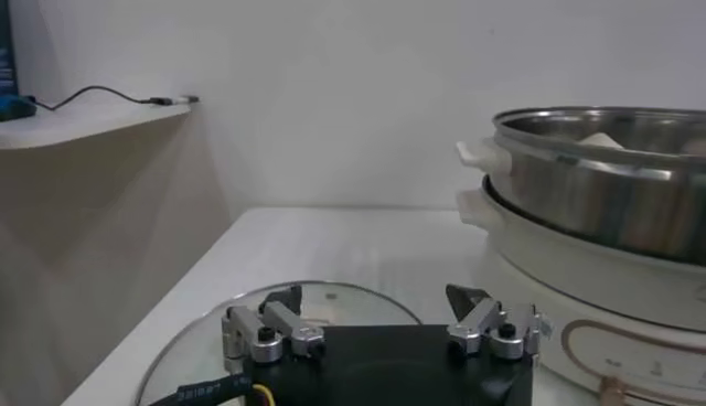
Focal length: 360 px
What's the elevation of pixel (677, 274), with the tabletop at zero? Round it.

6 in.

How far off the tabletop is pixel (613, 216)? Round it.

7 in.

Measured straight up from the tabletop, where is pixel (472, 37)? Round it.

12 in.

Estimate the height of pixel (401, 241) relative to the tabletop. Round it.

0 in.

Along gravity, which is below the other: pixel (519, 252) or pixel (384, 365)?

Pixel (519, 252).

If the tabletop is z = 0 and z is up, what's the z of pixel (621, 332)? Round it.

3 in.

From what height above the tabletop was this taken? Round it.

11 in.

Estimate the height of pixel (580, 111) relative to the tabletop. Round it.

8 in.

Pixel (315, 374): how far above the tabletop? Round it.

7 in.

